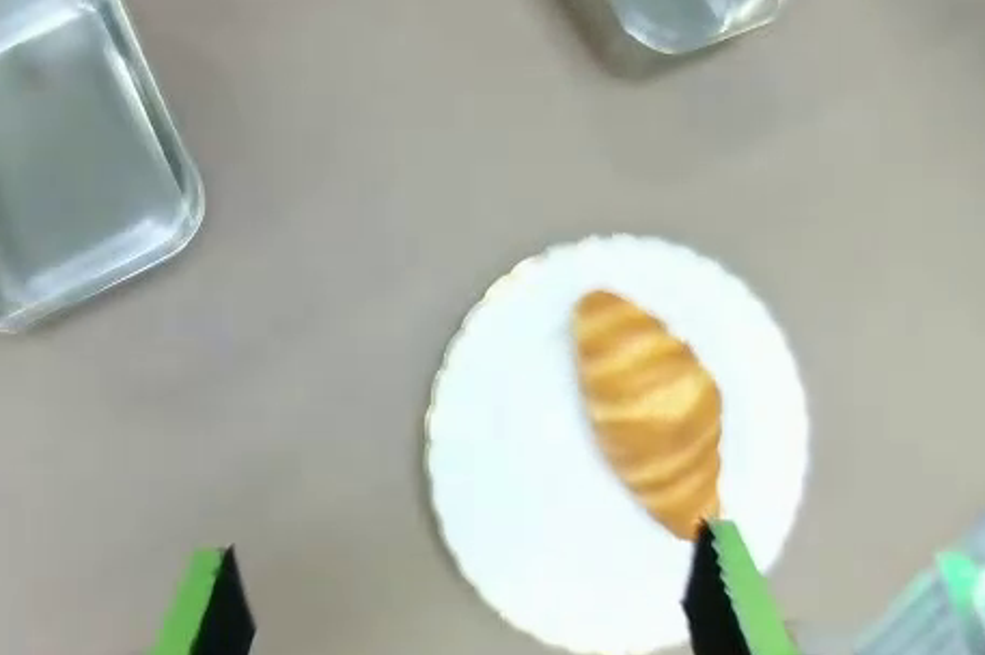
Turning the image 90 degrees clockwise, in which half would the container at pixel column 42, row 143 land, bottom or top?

top

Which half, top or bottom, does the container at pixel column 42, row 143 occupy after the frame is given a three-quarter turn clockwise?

bottom

